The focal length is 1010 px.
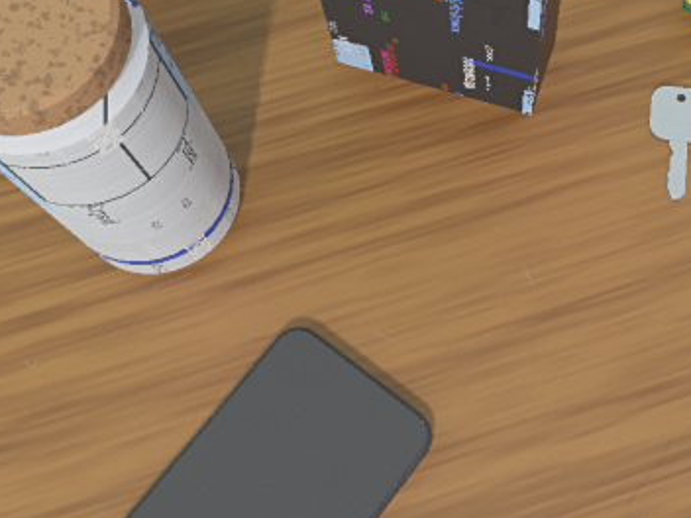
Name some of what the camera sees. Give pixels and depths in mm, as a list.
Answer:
- jar [71, 99]: 295 mm

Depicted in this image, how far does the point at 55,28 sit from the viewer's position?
299 mm

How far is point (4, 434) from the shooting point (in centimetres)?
41.6

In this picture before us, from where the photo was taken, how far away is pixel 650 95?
42.2cm

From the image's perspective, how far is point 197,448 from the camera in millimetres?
395

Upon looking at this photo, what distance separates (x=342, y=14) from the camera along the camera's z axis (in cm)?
40.4

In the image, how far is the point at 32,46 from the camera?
29.8cm

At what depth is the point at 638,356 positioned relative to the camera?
38.9 centimetres
